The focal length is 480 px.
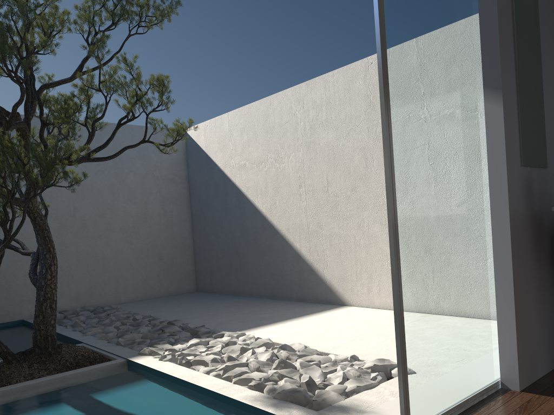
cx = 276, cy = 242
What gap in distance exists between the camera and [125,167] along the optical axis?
739cm

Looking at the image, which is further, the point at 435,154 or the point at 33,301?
the point at 33,301

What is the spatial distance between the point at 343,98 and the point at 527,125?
302 centimetres

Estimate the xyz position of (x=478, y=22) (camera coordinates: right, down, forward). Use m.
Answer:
(1.10, -1.20, 2.61)

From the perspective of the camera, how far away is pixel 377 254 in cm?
527

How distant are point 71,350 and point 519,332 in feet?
11.0

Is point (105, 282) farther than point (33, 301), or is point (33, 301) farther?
point (105, 282)

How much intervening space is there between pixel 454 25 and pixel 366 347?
2320mm

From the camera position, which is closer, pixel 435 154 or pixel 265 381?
pixel 435 154

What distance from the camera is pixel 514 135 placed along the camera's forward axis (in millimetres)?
2606

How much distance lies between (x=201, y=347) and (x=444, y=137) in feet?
8.55

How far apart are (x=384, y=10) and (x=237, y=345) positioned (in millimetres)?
2734

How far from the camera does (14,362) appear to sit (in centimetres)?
369

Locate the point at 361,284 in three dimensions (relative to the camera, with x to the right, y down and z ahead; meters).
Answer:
(0.96, 0.49, 5.48)

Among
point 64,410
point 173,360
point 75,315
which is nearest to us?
point 64,410

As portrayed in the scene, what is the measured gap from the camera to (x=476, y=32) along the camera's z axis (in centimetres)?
259

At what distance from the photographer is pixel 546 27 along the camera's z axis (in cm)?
295

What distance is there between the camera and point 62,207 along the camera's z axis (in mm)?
6765

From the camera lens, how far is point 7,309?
20.6ft

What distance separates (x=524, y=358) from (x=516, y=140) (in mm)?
1192

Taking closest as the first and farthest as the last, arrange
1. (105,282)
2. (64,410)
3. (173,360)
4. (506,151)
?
(506,151), (64,410), (173,360), (105,282)

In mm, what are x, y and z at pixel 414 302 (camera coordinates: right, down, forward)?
(612, 271, 2136)

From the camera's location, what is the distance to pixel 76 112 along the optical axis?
3.44 meters
